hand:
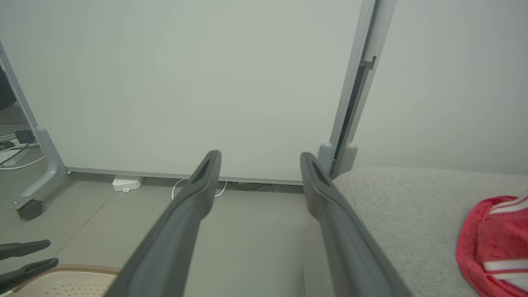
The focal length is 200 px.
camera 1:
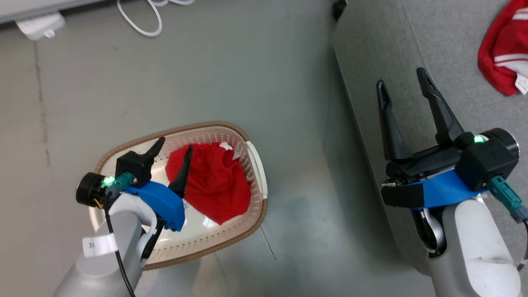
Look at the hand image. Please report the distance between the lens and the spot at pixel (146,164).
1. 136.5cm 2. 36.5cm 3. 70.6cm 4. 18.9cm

3. 70.6cm

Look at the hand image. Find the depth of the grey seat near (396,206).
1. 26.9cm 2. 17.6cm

1. 26.9cm

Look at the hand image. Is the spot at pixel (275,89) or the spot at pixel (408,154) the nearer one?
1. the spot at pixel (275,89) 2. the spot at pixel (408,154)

1. the spot at pixel (275,89)

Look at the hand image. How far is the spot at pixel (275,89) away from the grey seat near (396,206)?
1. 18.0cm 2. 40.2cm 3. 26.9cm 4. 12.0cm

2. 40.2cm

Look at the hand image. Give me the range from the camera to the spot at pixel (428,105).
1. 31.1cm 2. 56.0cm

2. 56.0cm

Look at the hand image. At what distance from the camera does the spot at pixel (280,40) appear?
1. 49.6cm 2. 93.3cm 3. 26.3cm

1. 49.6cm

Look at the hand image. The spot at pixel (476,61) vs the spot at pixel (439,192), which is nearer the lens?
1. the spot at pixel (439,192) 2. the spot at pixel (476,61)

1. the spot at pixel (439,192)

